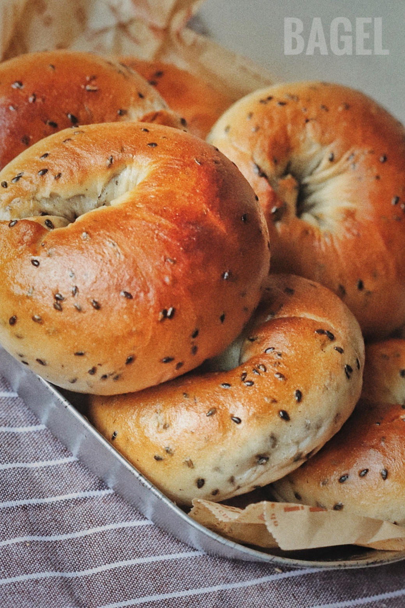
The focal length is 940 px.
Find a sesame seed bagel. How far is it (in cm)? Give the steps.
Position in the image: (246, 401)
Endpoints: (139, 469), (358, 328)
Size in the image = √((358 - 139)² + (469 - 328)²) = 260 px
Physical size ≈ 9.0 cm
Depth = focal length · physical size / size in the image = 940 · 9.0 / 260 = 32.5 cm
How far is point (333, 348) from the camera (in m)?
0.333
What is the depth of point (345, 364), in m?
0.330
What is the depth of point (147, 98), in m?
0.386
